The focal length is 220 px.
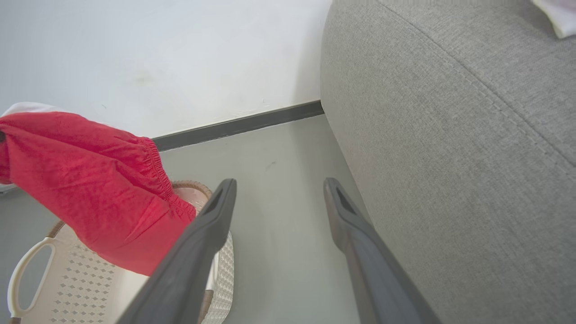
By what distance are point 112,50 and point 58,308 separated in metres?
0.462

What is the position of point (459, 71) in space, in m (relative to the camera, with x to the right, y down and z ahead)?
(0.119, -0.075, 0.150)

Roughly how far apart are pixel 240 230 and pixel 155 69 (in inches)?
14.96

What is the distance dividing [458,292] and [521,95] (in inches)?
5.32

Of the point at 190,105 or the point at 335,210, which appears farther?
the point at 190,105

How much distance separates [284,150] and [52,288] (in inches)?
19.74

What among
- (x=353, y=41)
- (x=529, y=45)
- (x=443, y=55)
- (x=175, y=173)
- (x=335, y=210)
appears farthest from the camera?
(x=175, y=173)

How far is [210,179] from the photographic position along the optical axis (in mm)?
551

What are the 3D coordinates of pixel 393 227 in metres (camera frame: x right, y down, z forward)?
(0.112, 0.052, 0.238)

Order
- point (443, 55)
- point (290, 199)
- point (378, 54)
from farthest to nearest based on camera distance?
point (290, 199)
point (378, 54)
point (443, 55)

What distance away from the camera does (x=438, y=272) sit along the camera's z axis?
0.574 feet

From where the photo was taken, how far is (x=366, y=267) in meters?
0.067

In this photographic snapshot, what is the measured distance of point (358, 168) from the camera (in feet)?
1.026

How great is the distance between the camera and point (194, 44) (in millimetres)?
426

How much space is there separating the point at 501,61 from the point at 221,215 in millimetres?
190

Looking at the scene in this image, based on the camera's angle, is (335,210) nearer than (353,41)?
Yes

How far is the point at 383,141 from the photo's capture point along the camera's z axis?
225 mm

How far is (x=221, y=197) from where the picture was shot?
0.312 ft

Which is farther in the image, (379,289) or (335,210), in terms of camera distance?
(335,210)

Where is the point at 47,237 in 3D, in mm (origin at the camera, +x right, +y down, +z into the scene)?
(-393, 96, 340)

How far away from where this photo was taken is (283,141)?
585mm

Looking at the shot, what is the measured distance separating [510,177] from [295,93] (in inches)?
19.17

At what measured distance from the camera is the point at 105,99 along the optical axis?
490mm
